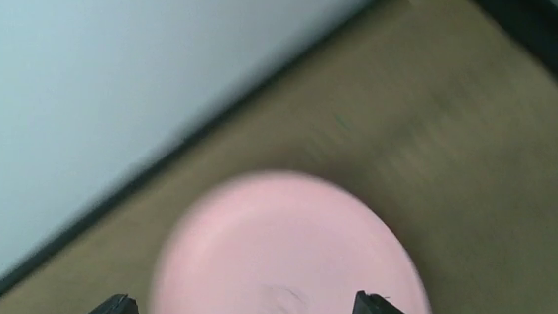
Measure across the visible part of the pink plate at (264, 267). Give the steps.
True size ~ 20.1 cm
Opposite edges: (153, 294), (424, 294)
Size in pixels = 424 - 153 = 271 px
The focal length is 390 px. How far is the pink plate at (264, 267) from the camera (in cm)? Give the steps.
Depth = focal length * true size / size in pixels = 390 * 20.1 / 271 = 28.9 cm
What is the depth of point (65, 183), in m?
0.383
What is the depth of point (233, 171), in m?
0.341
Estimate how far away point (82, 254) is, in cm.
40.6
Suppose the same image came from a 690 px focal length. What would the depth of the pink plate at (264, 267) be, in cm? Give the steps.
Depth = focal length * true size / size in pixels = 690 * 20.1 / 271 = 51.2 cm
